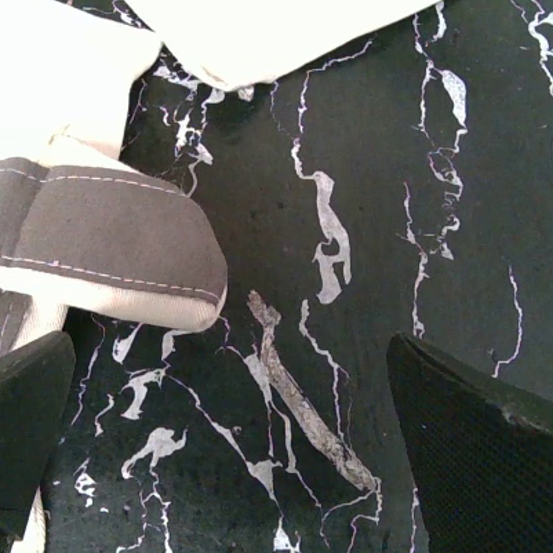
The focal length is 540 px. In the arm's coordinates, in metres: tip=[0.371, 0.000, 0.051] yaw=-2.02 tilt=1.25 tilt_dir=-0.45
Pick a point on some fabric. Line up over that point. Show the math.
Fabric: pixel (240, 33)
Going straight down, the gripper lands at: (232, 371)
Error right in the image ≈ 0.001 m
Error up in the image ≈ 0.131 m
Image right, in the arm's axes = (cos(yaw), sin(yaw)) = (cos(-2.02), sin(-2.02)) = (-0.434, -0.901)
Image up, in the arm's axes = (-sin(yaw), cos(yaw)) = (0.901, -0.434)
Move = error right × image right + error up × image up = 0.001 × (-0.434, -0.901) + 0.131 × (0.901, -0.434) = (0.118, -0.058) m
New position = tip + move = (0.371, 0.000) + (0.118, -0.058) = (0.489, -0.058) m
Length of the move = √(0.118² + (-0.058)²) = 0.131 m
Lined up already (within 0.02 m)? 0.131 ≥ 0.02, so no
